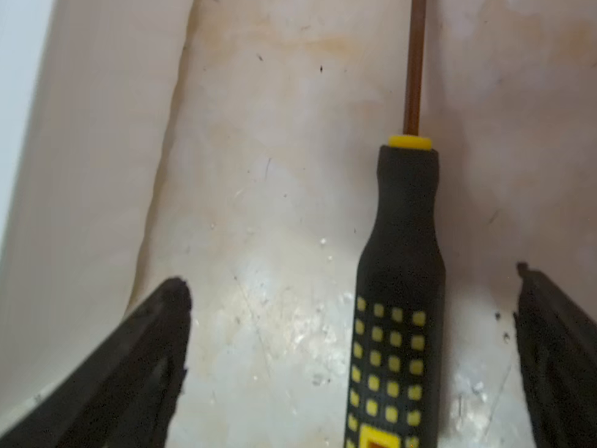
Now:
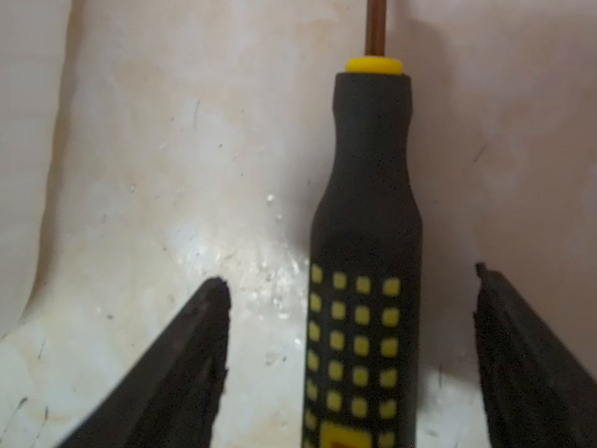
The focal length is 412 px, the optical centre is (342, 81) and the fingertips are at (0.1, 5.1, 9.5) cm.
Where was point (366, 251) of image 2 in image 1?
[400, 287]
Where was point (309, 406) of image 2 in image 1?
[352, 411]
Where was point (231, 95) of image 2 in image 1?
[296, 155]
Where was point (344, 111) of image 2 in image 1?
[385, 175]
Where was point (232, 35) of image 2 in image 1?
[299, 108]
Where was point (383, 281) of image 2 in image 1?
[413, 313]
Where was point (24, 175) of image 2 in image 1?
[130, 210]
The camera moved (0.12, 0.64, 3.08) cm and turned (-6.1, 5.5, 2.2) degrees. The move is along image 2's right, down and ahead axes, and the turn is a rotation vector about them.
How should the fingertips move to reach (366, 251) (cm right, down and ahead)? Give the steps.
In image 1: (400, 287)
Lens distortion: small, but non-square pixels can throw off triangulation
Estimated depth ≈ 8.1 cm
Right of the camera ≈ 0.5 cm
Down from the camera ≈ 3.1 cm
Offset = (right, down, depth) − fingertips = (0.5, 3.1, 8.1) − (0.1, 5.1, 9.5) = (0.4, -2.0, -1.4) cm
Between the fingers? no
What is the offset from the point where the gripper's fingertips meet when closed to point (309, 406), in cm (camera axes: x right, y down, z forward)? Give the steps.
In image 1: (352, 411)
Lens distortion: small
Corrected for the turn = (352, 411) rotated by (6.1, -5.5, -2.2) degrees = (324, 345)
Parallax in y = 345 − 406 = -61 px
Pixels from centre = 345 − 81 = 264 px
Depth = (focal length × move down − pixels from centre × move ahead) ÷ parallax = (412 × 0.64 − 264 × 3.08) ÷ (-61) = (263.68 − 813.12) ÷ (-61) = -549.44 ÷ (-61) = 9.0 cm
Right of the camera ≈ -0.7 cm
Down from the camera ≈ 6.6 cm
Offset = (right, down, depth) − fingertips = (-0.7, 6.6, 9.0) − (0.1, 5.1, 9.5) = (-0.8, 1.5, -0.5) cm
Between the fingers? maybe
